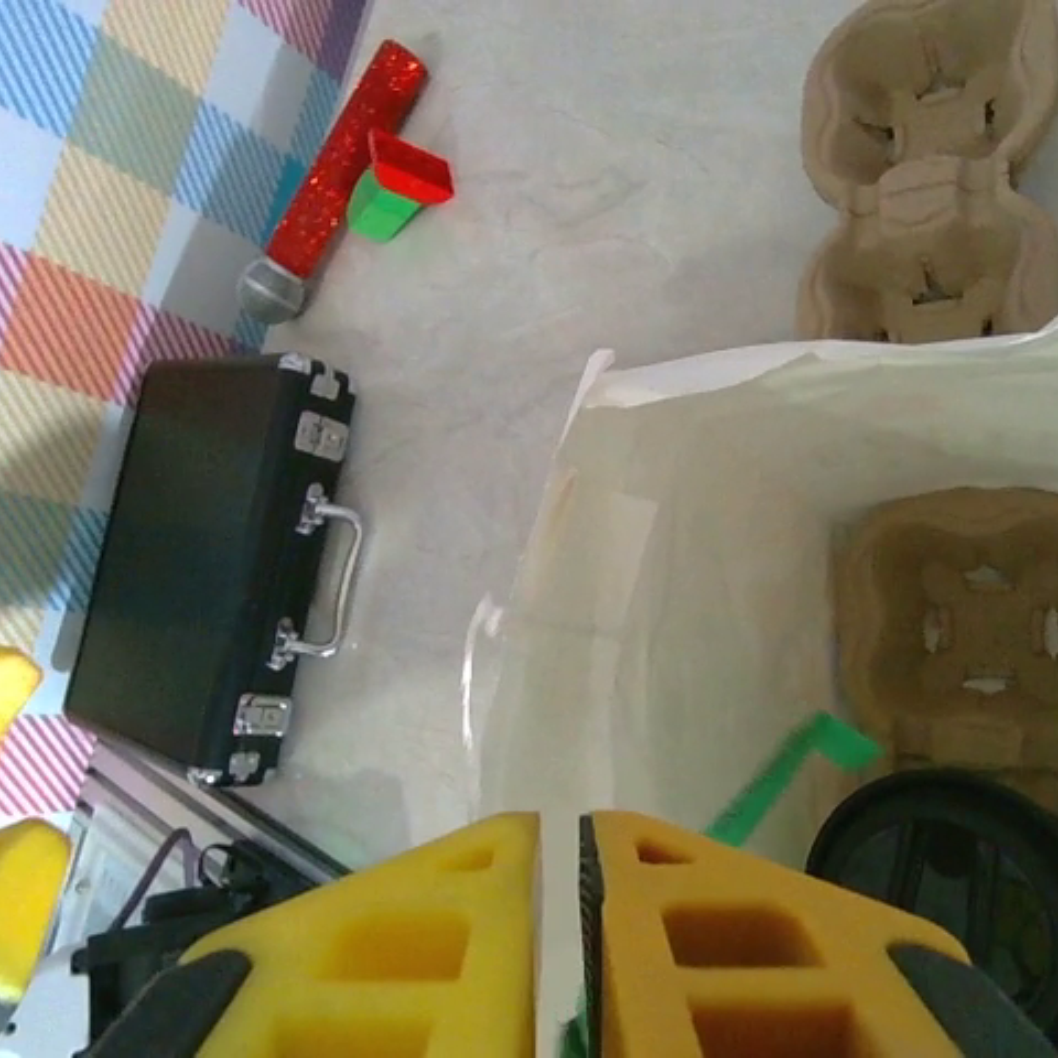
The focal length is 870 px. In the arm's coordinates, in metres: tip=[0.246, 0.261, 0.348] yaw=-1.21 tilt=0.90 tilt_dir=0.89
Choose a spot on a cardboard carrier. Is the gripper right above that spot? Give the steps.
Cardboard carrier: at (979, 618)
Where the gripper would land: (937, 804)
Offset right in the picture: about 0.007 m
Offset up in the picture: about 0.074 m
Picture right, in the arm's axes = (cos(yaw), sin(yaw)) = (cos(-1.21), sin(-1.21)) = (0.353, -0.936)
Picture up, in the arm's axes = (-sin(yaw), cos(yaw)) = (0.936, 0.353)
Move = offset right * picture right + offset up * picture up = 0.007 * (0.353, -0.936) + 0.074 * (0.936, 0.353) = (0.072, 0.020) m
New position = tip + move = (0.246, 0.261) + (0.072, 0.020) = (0.318, 0.281) m
Distance to move = sqrt(0.072^2 + 0.020^2) = 0.075 m
Lined up (within 0.02 m)? 0.075 >= 0.02, so no
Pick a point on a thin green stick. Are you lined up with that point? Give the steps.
Thin green stick: at (845, 746)
Where the gripper would land: (937, 804)
Offset right in the picture: about -0.045 m
Offset up in the picture: about 0.021 m
Picture right, in the arm's axes = (cos(yaw), sin(yaw)) = (cos(-1.21), sin(-1.21)) = (0.353, -0.936)
Picture up, in the arm's axes = (-sin(yaw), cos(yaw)) = (0.936, 0.353)
Move = offset right * picture right + offset up * picture up = -0.045 * (0.353, -0.936) + 0.021 * (0.936, 0.353) = (0.004, 0.050) m
New position = tip + move = (0.246, 0.261) + (0.004, 0.050) = (0.250, 0.311) m
Distance to move = sqrt(0.004^2 + 0.050^2) = 0.050 m
Lined up (within 0.02 m)? 0.050 >= 0.02, so no
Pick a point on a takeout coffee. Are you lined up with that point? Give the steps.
Takeout coffee: at (968, 893)
Where the gripper would land: (937, 804)
Offset right in the picture: about 0.005 m
Offset up in the picture: about -0.026 m
Picture right, in the arm's axes = (cos(yaw), sin(yaw)) = (cos(-1.21), sin(-1.21)) = (0.353, -0.936)
Picture up, in the arm's axes = (-sin(yaw), cos(yaw)) = (0.936, 0.353)
Move = offset right * picture right + offset up * picture up = 0.005 * (0.353, -0.936) + (-0.026) * (0.936, 0.353) = (-0.023, -0.014) m
New position = tip + move = (0.246, 0.261) + (-0.023, -0.014) = (0.223, 0.247) m
Distance to move = sqrt((-0.023)^2 + (-0.014)^2) = 0.027 m
Lined up (within 0.02 m)? 0.027 >= 0.02, so no
